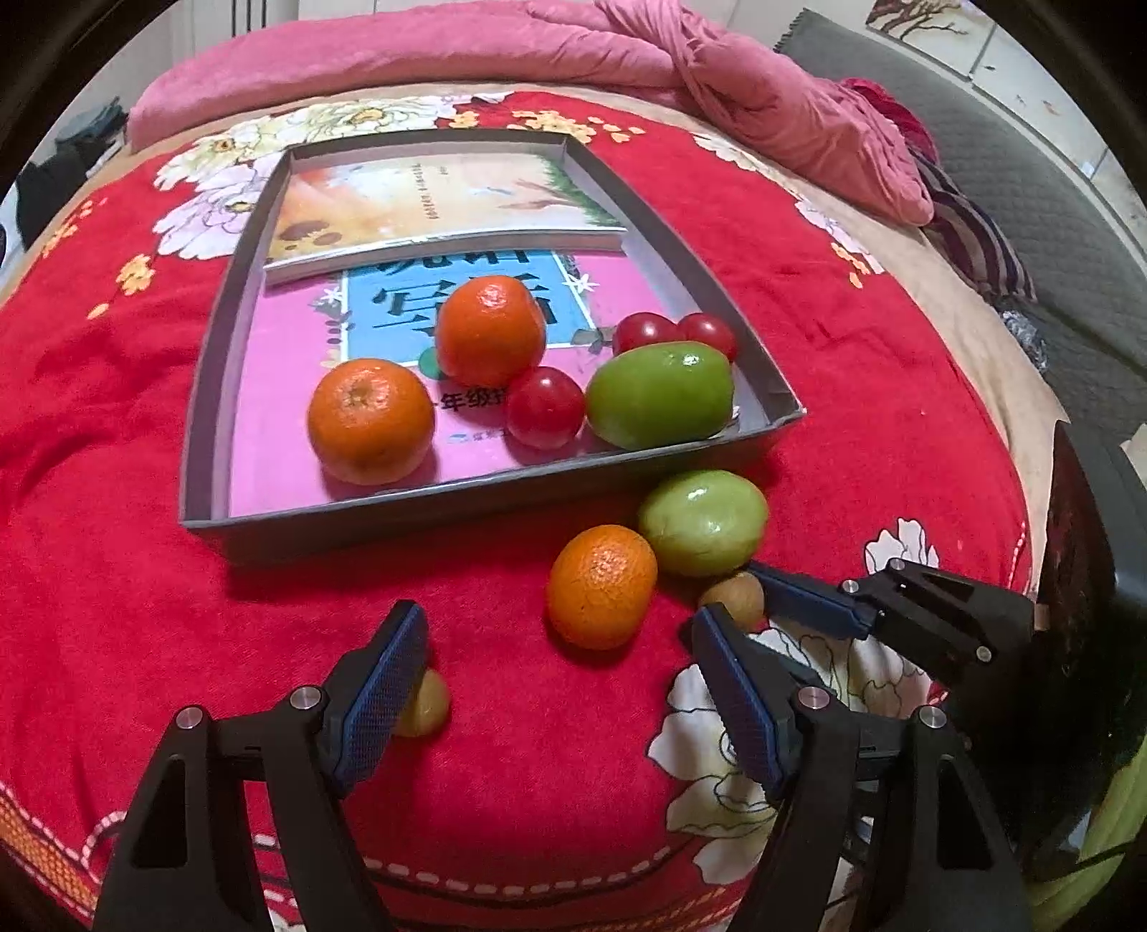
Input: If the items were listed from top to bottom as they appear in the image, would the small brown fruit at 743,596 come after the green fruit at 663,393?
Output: yes
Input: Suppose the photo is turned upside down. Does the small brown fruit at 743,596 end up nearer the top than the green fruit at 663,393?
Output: yes
